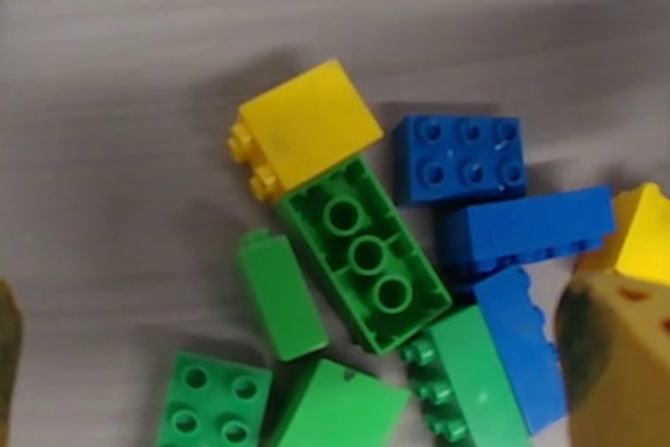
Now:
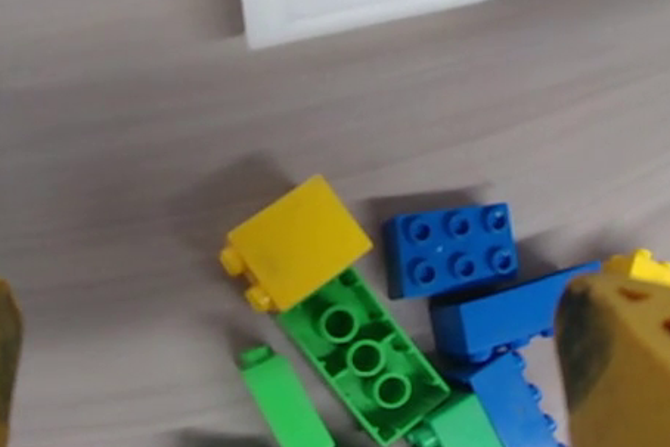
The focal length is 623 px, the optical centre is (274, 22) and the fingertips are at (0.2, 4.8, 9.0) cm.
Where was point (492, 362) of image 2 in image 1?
[497, 272]
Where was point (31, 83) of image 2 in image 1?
out of view
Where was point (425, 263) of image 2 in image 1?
[435, 163]
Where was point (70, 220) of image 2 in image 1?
[82, 97]
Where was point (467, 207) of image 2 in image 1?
[478, 116]
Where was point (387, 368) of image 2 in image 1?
[389, 269]
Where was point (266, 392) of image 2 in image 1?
[262, 277]
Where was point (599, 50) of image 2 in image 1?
out of view
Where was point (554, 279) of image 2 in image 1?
[562, 199]
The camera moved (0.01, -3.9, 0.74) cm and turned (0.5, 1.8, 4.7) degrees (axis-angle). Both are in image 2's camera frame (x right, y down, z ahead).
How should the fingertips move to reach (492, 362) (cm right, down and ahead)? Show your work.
In image 1: (497, 272)
Lens distortion: too large to triangulate
Depth by eye ≈ 18.0 cm
Right of the camera ≈ 7.6 cm
Down from the camera ≈ 11.8 cm
Offset = (right, down, depth) - fingertips = (7.6, 11.8, 18.0) - (0.2, 4.8, 9.0) = (7.4, 7.0, 9.0) cm
Would closing now pinch that exact spot? no
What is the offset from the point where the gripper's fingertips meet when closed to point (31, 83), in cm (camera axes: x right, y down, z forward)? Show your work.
In image 1: out of view, so can't triangulate
Depth by eye ≈ 24.0 cm
Right of the camera ≈ -10.0 cm
Down from the camera ≈ 2.5 cm
Offset = (right, down, depth) - fingertips = (-10.0, 2.5, 24.0) - (0.2, 4.8, 9.0) = (-10.2, -2.3, 15.0) cm
Would closing now pinch that exact spot? no
